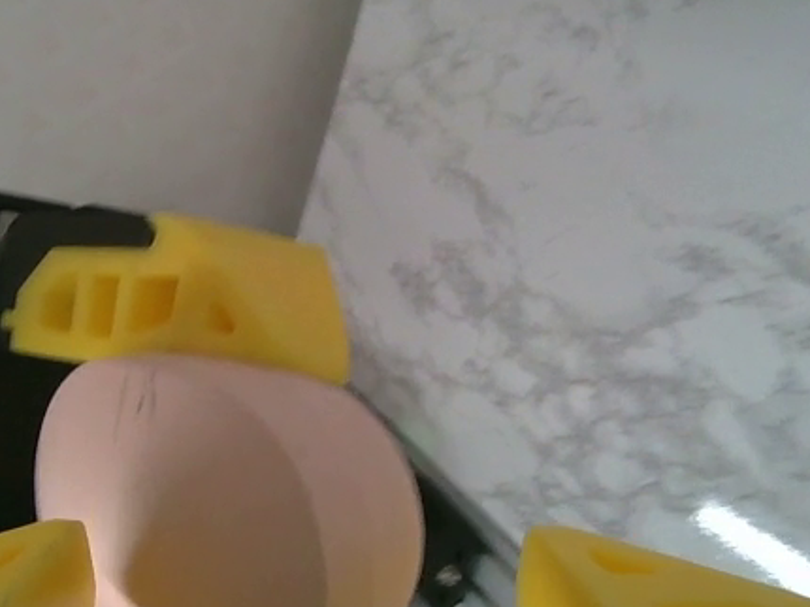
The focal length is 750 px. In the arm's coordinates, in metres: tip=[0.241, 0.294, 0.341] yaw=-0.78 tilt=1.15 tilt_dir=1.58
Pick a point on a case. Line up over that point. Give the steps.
Case: at (236, 530)
Where the gripper would land: (304, 554)
Gap right in the picture ~ 0.001 m
Gap up in the picture ~ 0.004 m
Picture right, in the arm's axes = (cos(yaw), sin(yaw)) = (cos(-0.78), sin(-0.78)) = (0.711, -0.703)
Picture up, in the arm's axes = (-sin(yaw), cos(yaw)) = (0.703, 0.711)
Move = gap right * picture right + gap up * picture up = 0.001 * (0.711, -0.703) + 0.004 * (0.703, 0.711) = (0.004, 0.002) m
Target = tip + move = (0.241, 0.294) + (0.004, 0.002) = (0.245, 0.296) m
Distance to move = sqrt(0.004**2 + 0.002**2) = 0.004 m
Lined up before moving (within 0.02 m)? 0.004 < 0.02, so yes
